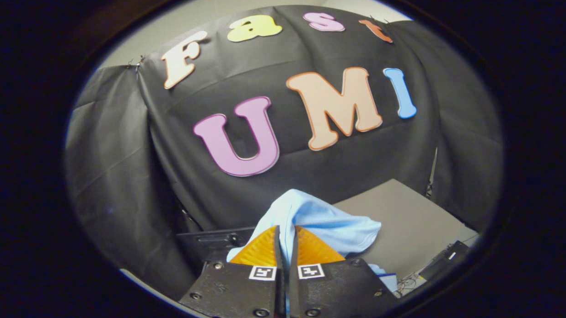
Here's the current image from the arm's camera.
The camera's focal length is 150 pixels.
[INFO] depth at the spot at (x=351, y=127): 39.6 cm
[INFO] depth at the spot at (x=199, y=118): 39.4 cm
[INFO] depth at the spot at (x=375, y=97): 37.3 cm
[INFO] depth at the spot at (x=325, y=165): 43.3 cm
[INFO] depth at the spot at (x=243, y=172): 43.2 cm
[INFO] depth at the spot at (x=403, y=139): 40.9 cm
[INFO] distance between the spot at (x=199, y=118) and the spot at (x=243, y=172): 23.8 cm
